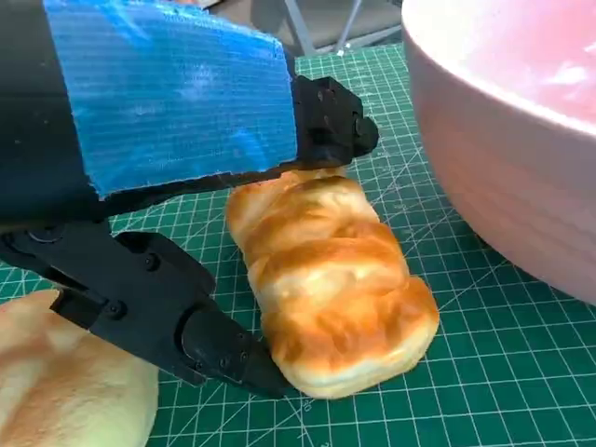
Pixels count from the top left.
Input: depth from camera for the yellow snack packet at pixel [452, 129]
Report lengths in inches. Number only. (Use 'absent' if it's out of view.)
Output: absent
Input: Locate any bread with one point. (Use 'absent' if it's out of view.)
Output: [331, 280]
Input: Find the distance between pixel [433, 429] and the camera. Report lengths in inches. Number only.
Output: 4.8
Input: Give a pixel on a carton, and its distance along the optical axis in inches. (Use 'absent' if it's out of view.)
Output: absent
Input: From the camera, how far is pixel [550, 253], in inches? Number only.
Output: 4.0
